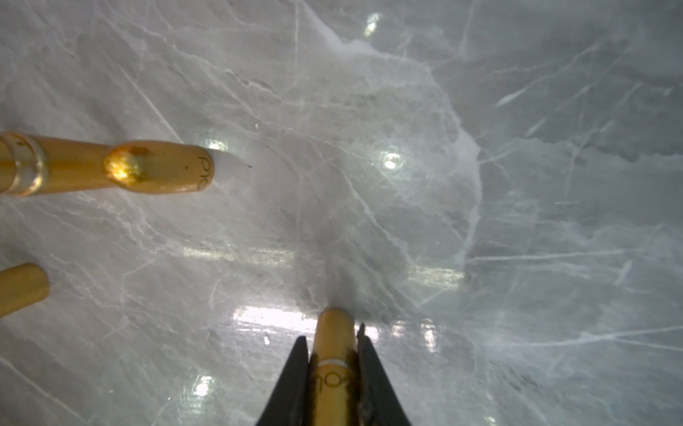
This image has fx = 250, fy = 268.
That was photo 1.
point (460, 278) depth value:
11.3 cm
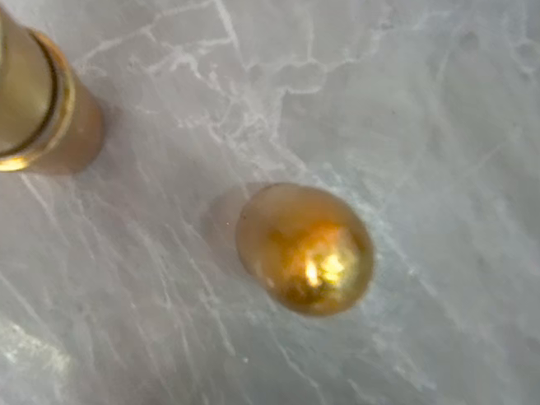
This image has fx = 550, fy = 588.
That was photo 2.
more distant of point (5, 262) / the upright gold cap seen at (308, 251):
Point (5, 262)
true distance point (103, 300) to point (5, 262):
2.1 cm
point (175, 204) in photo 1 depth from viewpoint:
11.2 cm
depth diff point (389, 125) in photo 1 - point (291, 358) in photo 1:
2.3 cm
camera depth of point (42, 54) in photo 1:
10.4 cm
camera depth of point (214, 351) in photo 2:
11.1 cm
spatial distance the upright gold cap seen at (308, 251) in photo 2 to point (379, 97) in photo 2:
4.9 cm
